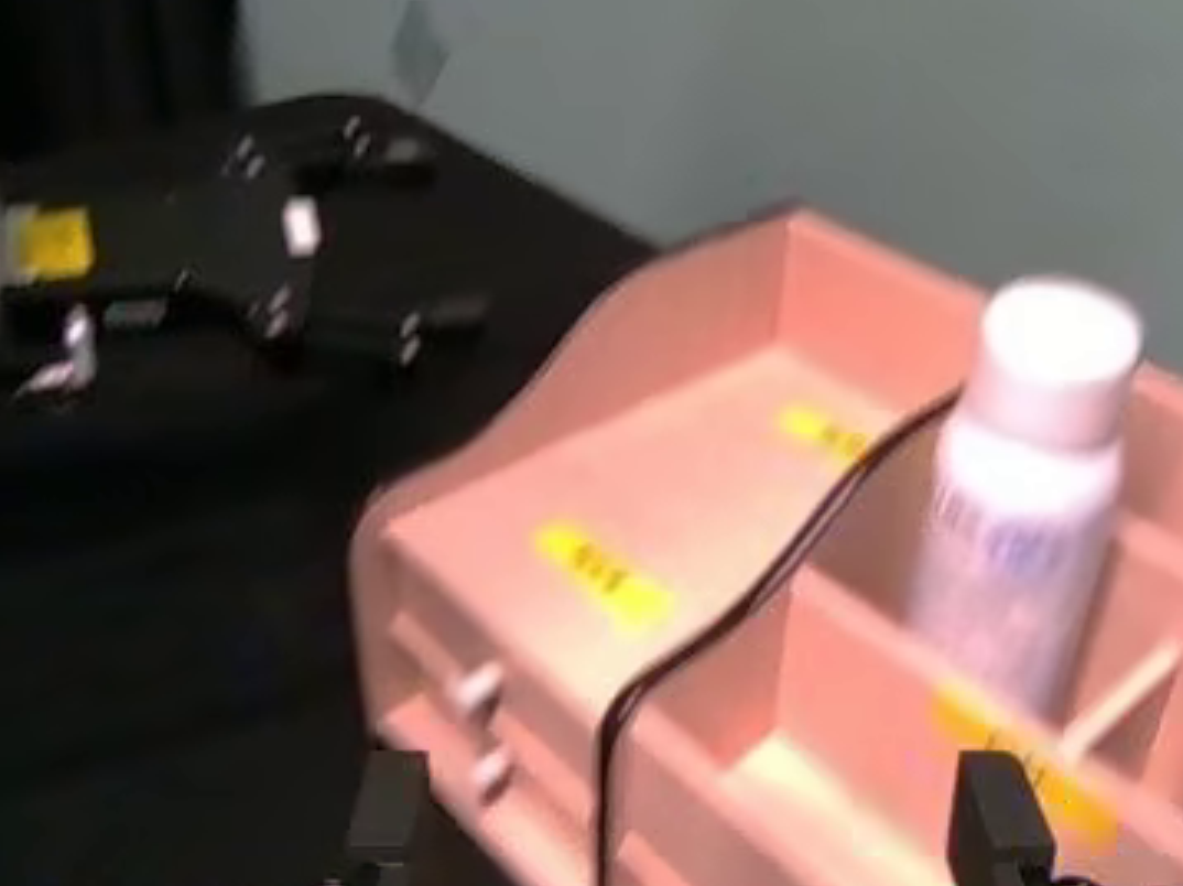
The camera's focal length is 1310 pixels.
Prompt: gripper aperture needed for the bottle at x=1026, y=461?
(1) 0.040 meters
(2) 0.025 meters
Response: 1

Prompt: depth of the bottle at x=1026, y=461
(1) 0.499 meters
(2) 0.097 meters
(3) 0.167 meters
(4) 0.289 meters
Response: 4

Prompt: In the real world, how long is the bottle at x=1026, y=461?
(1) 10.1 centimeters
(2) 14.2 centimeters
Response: 1

